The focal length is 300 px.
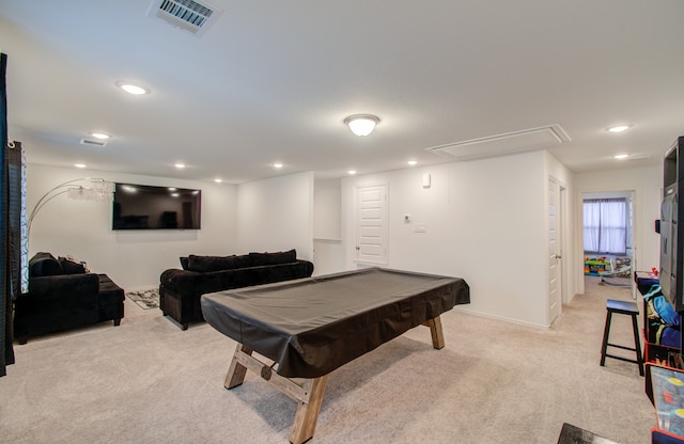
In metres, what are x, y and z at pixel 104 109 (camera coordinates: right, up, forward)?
(-2.06, 0.98, 2.63)

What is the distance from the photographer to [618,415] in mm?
2125

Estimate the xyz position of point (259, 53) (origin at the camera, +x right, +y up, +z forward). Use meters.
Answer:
(-0.48, 0.97, 1.75)

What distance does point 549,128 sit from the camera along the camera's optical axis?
3014mm

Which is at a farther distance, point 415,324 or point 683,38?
point 415,324

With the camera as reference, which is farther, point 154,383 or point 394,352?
point 394,352

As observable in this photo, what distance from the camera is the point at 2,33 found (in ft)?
5.16

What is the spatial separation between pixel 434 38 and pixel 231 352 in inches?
127

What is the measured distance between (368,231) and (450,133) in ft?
9.42

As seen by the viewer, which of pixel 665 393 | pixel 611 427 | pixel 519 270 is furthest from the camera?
pixel 519 270

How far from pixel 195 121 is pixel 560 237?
5181 mm

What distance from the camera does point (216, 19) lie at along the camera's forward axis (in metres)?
1.45

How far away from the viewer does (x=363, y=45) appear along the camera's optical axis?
1.67 meters

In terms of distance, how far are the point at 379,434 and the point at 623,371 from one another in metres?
2.43

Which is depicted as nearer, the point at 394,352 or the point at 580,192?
the point at 394,352

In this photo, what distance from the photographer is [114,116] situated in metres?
2.82

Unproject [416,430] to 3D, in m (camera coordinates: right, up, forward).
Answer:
(0.48, -1.35, 1.96)

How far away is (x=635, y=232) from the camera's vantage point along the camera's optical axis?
5109mm

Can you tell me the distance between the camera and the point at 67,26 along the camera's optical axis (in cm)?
151

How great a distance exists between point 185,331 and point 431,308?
9.77 feet

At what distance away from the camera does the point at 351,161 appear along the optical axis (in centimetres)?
477

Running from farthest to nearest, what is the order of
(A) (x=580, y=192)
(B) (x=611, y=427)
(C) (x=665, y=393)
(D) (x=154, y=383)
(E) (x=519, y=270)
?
(A) (x=580, y=192)
(E) (x=519, y=270)
(D) (x=154, y=383)
(B) (x=611, y=427)
(C) (x=665, y=393)

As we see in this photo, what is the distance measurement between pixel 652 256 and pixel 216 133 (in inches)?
269
